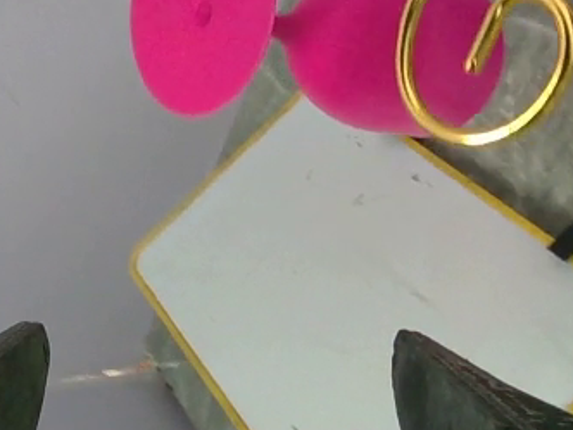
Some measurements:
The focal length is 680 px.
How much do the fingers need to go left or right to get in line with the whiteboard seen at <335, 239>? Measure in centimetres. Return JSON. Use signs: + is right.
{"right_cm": 7.0}
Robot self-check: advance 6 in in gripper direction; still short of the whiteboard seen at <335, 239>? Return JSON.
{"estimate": true}
